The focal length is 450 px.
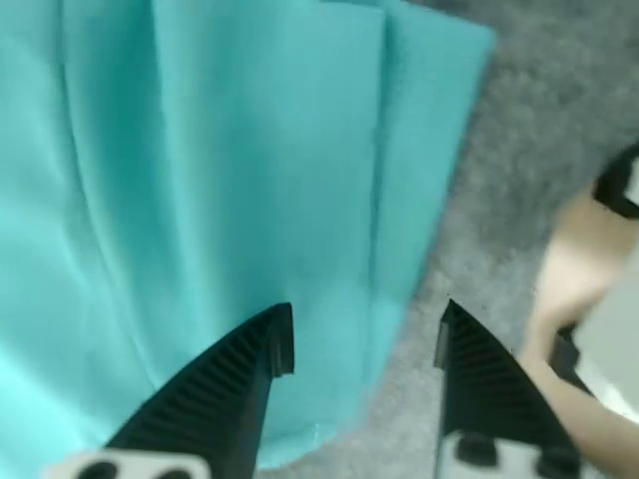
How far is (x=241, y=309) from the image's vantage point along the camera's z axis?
0.123 metres

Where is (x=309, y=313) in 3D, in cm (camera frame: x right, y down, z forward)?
(-0.3, 2.1, 12.7)

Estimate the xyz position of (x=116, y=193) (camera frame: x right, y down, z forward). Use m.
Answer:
(-0.049, -0.012, 0.111)

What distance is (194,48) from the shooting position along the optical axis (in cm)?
9.8

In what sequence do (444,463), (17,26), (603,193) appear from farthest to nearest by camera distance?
(603,193) > (17,26) > (444,463)

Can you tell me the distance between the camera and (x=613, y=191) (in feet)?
0.397

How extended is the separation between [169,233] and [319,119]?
0.048 metres

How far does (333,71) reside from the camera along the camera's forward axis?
0.343ft

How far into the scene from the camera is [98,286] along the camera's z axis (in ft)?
0.391

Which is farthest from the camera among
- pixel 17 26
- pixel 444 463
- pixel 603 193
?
pixel 603 193

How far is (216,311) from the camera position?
0.122 metres

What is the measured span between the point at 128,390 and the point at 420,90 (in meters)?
0.115

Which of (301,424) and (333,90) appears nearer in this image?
(333,90)

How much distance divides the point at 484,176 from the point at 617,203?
0.122 ft

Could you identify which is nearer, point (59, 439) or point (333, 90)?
point (333, 90)

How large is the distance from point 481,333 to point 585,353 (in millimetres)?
22

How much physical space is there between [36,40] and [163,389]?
7.9 cm

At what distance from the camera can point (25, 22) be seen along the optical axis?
3.72 inches

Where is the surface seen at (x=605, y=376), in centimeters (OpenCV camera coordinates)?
(6.0, 2.9, 9.5)

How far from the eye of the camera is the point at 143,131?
10.8 centimetres

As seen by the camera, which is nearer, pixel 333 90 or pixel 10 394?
pixel 333 90

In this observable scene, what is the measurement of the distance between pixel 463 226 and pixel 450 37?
1.91 inches

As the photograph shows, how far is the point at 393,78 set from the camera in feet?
0.358
